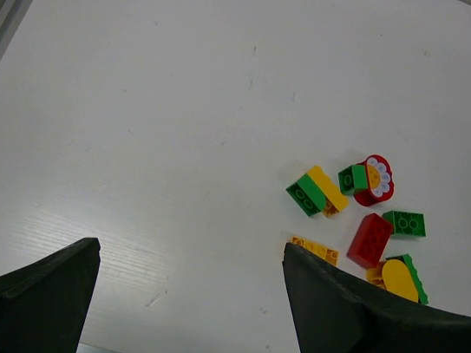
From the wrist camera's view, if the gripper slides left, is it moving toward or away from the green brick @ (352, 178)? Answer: away from
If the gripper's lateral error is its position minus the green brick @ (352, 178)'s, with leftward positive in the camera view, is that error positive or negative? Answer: positive
